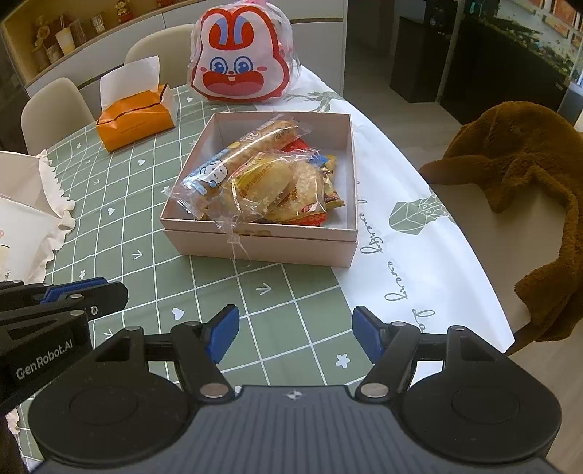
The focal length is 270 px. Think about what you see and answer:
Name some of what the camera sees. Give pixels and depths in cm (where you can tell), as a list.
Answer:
- long blue-and-white wrapped roll [237, 157]: 27.5 cm
- brown fleece [525, 157]
- orange tissue pack [135, 117]: 40.5 cm
- rabbit-face bag [241, 58]: 39.5 cm
- pale pink box [262, 244]: 26.7 cm

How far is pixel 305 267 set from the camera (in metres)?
0.294

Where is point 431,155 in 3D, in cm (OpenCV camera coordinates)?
(87.5, -58.0, 151.7)

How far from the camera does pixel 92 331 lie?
0.846ft

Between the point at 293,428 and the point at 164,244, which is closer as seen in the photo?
the point at 293,428

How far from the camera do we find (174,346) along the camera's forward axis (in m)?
0.074

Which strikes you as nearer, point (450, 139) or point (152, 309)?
point (152, 309)

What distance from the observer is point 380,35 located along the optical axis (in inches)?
82.40

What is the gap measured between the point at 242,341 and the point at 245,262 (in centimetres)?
8.9

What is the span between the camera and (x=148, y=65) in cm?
36.8

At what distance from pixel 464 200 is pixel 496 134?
0.183 m

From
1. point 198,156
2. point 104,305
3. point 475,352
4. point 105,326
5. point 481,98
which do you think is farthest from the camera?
point 481,98

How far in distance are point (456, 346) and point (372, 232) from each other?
25.2 centimetres

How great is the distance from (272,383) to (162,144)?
0.427 metres

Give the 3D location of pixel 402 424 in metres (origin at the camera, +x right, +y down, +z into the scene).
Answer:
(0.023, 0.037, 0.045)

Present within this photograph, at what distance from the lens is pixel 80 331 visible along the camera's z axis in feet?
0.263

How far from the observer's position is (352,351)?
24.4cm

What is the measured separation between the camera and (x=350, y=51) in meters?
2.439
